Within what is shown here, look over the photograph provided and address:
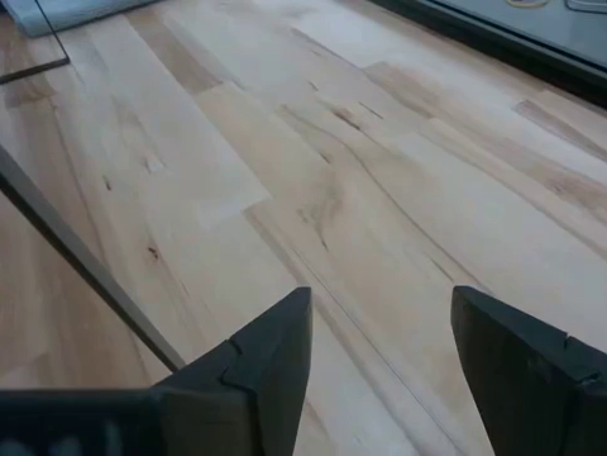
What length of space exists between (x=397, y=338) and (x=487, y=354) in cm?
10.3

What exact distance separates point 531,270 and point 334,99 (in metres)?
0.195

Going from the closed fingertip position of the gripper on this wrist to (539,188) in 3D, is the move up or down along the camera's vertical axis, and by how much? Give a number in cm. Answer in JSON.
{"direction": "up", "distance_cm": 4.2}

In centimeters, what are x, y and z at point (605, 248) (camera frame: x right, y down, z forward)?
(15.4, 1.1, 19.4)

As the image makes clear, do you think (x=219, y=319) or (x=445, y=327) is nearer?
(x=445, y=327)

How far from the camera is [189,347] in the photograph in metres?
0.193

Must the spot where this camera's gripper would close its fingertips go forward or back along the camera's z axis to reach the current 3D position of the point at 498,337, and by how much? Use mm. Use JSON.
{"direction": "back", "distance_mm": 32}

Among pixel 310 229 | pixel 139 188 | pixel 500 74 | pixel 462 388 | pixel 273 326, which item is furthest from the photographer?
pixel 500 74

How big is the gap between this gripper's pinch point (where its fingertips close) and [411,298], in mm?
92

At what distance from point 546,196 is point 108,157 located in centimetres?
29.0

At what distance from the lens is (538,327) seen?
74mm

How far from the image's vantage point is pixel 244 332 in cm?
7.9

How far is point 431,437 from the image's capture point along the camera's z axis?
0.496 feet

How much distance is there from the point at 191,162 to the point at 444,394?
8.43 inches

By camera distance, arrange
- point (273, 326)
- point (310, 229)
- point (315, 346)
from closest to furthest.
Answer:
point (273, 326)
point (315, 346)
point (310, 229)

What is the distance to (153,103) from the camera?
34.8cm

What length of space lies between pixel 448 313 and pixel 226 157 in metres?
0.178

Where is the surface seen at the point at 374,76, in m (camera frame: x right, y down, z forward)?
(0.059, -0.125, 0.335)

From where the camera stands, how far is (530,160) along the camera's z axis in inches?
9.59

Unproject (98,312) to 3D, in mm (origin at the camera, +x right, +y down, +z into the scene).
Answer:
(-102, 42, 214)

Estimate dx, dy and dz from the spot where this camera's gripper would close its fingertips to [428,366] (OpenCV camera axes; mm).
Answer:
(32, 40, 62)

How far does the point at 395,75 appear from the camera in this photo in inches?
13.02

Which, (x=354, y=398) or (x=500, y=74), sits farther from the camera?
(x=500, y=74)

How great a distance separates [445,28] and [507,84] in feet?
0.332

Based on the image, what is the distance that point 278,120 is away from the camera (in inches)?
12.10

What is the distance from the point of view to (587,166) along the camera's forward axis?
0.233 m

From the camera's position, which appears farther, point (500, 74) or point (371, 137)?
point (500, 74)
